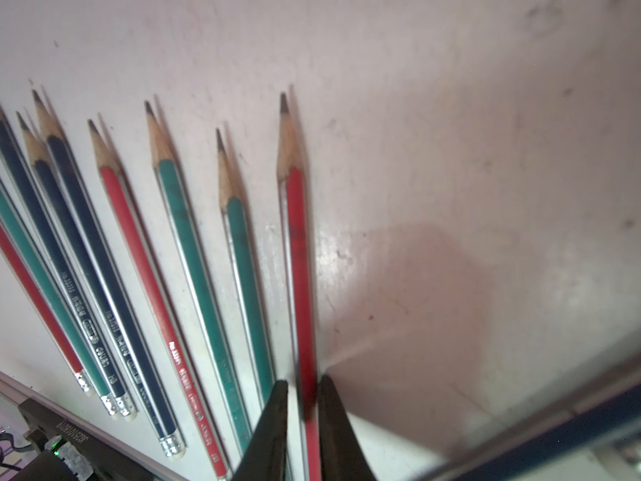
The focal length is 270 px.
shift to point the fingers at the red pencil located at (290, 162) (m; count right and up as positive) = -0.005, 0.073
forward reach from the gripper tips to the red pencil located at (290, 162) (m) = 0.011
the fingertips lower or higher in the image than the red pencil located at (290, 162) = lower
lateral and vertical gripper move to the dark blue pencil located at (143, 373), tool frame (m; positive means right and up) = -0.087, -0.035
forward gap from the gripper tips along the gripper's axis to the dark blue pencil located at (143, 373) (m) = 0.035
